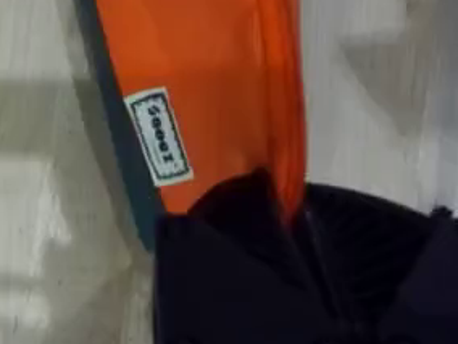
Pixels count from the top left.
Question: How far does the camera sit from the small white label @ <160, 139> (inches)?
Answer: It's 8.2 inches away.

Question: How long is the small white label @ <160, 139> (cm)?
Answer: Maybe 3.4 centimeters.

